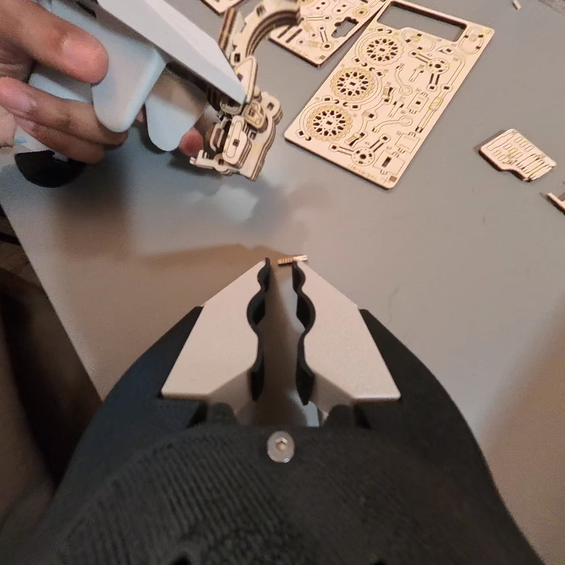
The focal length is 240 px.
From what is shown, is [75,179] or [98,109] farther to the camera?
[75,179]

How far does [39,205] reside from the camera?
7.31 inches

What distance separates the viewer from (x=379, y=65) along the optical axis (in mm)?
188

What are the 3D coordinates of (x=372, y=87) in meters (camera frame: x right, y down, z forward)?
(0.070, -0.151, 0.184)

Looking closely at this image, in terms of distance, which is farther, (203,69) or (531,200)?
(531,200)

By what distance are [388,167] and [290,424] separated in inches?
7.00

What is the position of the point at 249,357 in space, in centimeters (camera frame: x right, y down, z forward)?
(-1.0, 2.3, 7.4)

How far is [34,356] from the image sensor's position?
151mm

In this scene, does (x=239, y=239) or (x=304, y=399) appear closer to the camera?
(x=304, y=399)

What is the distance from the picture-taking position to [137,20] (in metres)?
0.097

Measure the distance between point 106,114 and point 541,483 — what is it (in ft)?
0.939

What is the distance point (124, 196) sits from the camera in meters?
0.182

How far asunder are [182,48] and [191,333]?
0.393 ft

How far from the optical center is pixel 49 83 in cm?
13.2

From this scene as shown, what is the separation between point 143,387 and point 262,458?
0.039m

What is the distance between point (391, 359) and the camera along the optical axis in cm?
7.4

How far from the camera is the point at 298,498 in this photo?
0.043 m

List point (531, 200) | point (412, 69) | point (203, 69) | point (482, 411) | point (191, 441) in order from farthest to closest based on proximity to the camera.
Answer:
point (412, 69)
point (531, 200)
point (482, 411)
point (203, 69)
point (191, 441)

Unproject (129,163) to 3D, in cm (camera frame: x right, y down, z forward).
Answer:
(-12.2, -9.5, 18.9)

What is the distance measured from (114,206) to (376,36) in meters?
0.252

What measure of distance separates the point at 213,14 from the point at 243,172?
216mm

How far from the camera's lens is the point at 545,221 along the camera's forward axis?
149 mm

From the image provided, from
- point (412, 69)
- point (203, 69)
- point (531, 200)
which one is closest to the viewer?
point (203, 69)
